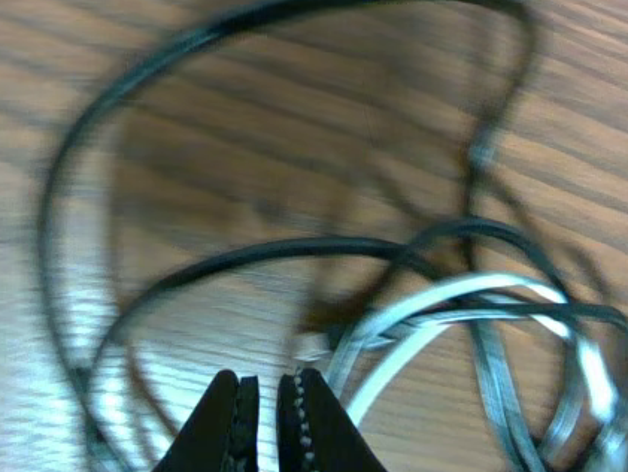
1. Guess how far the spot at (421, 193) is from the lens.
~14.1 centimeters
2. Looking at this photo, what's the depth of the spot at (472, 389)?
~15.4 centimeters
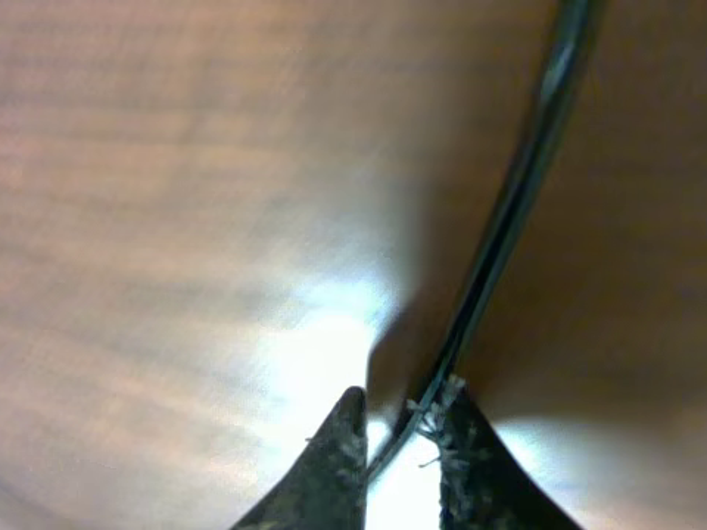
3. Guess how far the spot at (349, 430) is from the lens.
~7.8 centimeters
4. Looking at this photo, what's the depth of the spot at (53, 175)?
~11.0 centimeters
